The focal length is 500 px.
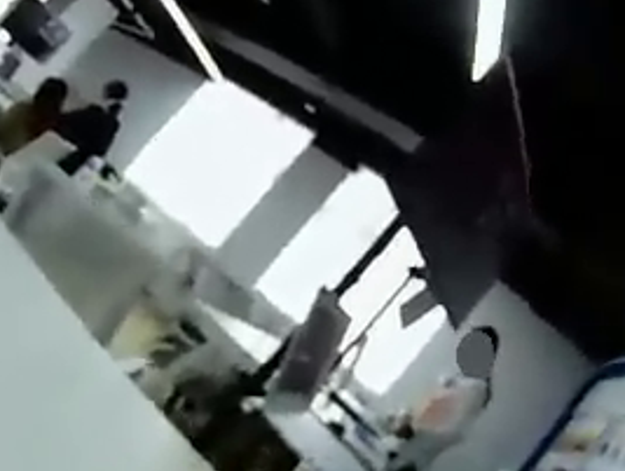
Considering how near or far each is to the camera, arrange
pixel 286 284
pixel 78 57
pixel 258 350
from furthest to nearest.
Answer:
pixel 78 57 > pixel 286 284 > pixel 258 350

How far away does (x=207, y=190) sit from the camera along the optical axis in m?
5.259

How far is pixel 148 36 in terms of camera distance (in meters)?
5.890

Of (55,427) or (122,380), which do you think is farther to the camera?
(122,380)

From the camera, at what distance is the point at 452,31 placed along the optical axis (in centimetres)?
284.0

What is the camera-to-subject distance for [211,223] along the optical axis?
513.9 cm

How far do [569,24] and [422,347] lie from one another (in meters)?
3.089

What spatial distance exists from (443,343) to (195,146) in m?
3.374

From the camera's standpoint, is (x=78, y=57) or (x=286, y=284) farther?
(x=78, y=57)

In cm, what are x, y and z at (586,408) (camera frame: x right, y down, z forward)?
(229.9, 136.8, 346.5)

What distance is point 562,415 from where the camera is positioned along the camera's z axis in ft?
12.678

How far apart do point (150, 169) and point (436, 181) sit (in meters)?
5.044

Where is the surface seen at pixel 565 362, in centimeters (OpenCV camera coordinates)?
(248.1, 117.3, 426.0)

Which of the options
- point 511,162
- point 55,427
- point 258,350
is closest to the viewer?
point 55,427

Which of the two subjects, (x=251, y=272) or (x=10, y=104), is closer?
(x=10, y=104)

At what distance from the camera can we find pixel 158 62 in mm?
5833

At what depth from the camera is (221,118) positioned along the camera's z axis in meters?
5.519

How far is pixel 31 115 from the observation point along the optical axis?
8.997 ft

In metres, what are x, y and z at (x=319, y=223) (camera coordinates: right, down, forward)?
(0.073, -0.116, 5.038)

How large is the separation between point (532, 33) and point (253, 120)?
3.664 meters

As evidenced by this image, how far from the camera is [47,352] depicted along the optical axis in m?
0.622

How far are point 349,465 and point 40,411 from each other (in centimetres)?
67.8

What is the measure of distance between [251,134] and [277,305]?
1.944 m
